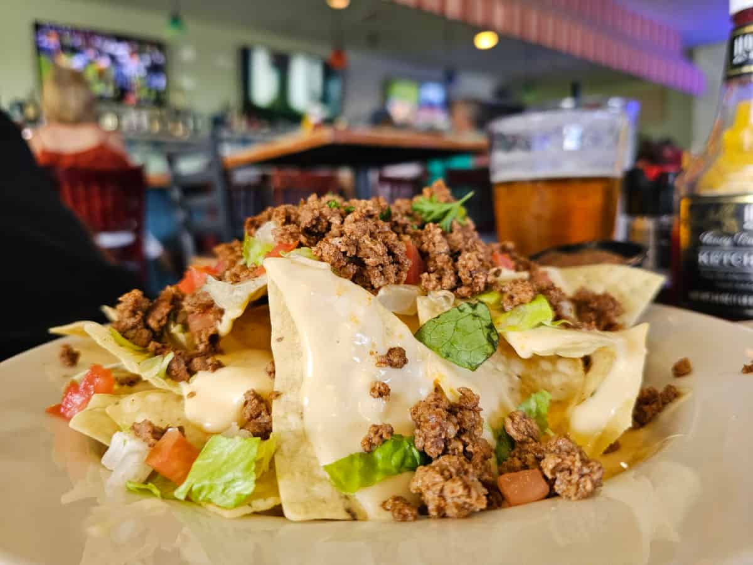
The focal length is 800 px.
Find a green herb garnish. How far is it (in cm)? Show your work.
Pixel: (462, 334)
Endpoints: (415, 334), (498, 335)
Size in the image = sqrt((498 - 415)**2 + (335 - 334)**2) = 83 px
True size ~ 2.7 cm
Distance = focal length * true size / size in the image = 800 * 2.7 / 83 = 26.0 cm
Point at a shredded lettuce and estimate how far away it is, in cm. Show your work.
Pixel: (376, 464)
Endpoints: (330, 479), (421, 451)
Size in the image = sqrt((421 - 330)**2 + (479 - 451)**2) = 95 px
True size ~ 2.9 cm
Distance = focal length * true size / size in the image = 800 * 2.9 / 95 = 24.4 cm
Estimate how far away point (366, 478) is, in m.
0.238
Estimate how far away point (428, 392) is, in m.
0.260
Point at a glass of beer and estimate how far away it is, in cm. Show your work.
Pixel: (557, 176)
Endpoints: (509, 240), (607, 110)
Size in the image = sqrt((607 - 509)**2 + (240 - 110)**2) = 163 px
True size ~ 9.0 cm
Distance = focal length * true size / size in the image = 800 * 9.0 / 163 = 44.2 cm
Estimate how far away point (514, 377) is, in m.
0.284
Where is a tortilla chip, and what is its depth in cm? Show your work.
Pixel: (343, 383)
Endpoints: (323, 270), (384, 516)
Size in the image = sqrt((384 - 323)**2 + (516 - 270)**2) = 253 px
True size ~ 8.0 cm
Distance = focal length * true size / size in the image = 800 * 8.0 / 253 = 25.3 cm
